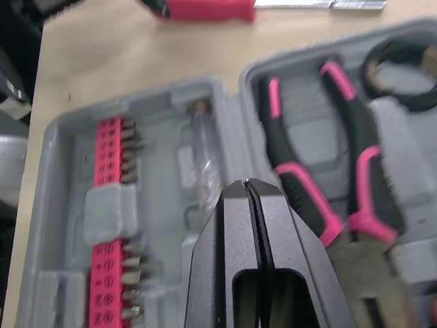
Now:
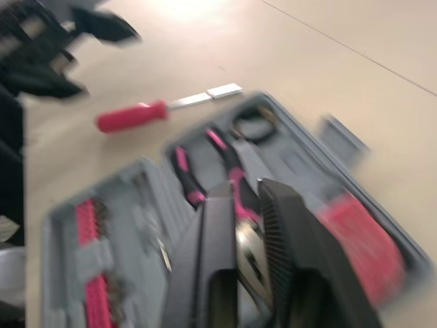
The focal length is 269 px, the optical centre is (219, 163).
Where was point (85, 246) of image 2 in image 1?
[102, 187]
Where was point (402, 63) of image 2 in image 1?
out of view
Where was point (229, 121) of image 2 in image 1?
[362, 55]
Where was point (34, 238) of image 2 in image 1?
[37, 147]
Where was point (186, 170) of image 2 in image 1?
[277, 119]
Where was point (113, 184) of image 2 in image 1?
[156, 104]
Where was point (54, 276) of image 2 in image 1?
[53, 215]
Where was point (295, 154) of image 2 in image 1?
out of view
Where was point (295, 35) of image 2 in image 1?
out of view
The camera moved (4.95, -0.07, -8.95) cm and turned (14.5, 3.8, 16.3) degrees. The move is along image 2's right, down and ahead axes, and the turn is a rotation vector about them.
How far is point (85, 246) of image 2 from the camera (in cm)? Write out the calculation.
In image 1: (102, 187)
Lens distortion: small
Without the rotation = (102, 187) rotated by (-14.5, -3.8, -16.3) degrees = (94, 299)
Parallax in y = 299 − 246 = 53 px
Pixels from centre = 299 − 163 = 136 px
Depth = (focal length × move down − pixels from centre × move ahead) ÷ parallax = (269 × (-0.07) − 136 × (-8.95)) ÷ 53 = (-18.83 − (-1217.2)) ÷ 53 = 1198.37 ÷ 53 = 22.6 cm
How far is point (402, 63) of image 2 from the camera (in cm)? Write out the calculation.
In image 1: out of view, so can't triangulate
Depth by eye ≈ 26.3 cm
